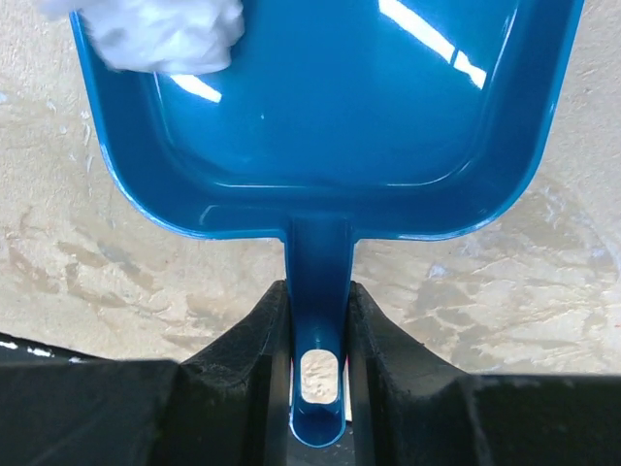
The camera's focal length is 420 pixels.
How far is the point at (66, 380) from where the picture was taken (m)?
0.033 m.
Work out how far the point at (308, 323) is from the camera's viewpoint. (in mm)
128 mm.
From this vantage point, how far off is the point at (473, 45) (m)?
0.119 m.
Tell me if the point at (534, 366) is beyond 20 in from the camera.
No.
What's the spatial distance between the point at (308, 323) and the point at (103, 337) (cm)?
12.7 cm.
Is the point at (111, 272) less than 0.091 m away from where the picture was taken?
No.
